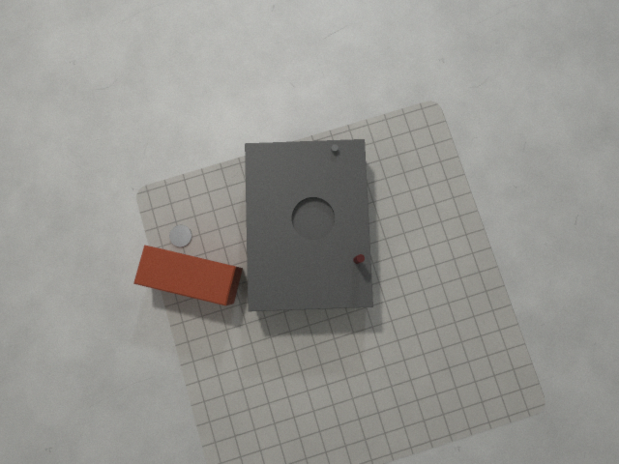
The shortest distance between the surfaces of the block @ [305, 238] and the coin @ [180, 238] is 6.1 cm.
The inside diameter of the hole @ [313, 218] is 3.9 cm.
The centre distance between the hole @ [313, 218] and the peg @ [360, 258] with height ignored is 5.4 cm.
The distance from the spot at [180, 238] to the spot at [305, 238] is 13.3 cm.
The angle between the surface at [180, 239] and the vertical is 90°.
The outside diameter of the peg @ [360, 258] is 0.7 cm.
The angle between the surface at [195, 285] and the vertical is 90°.
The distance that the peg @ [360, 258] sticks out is 2.9 cm.
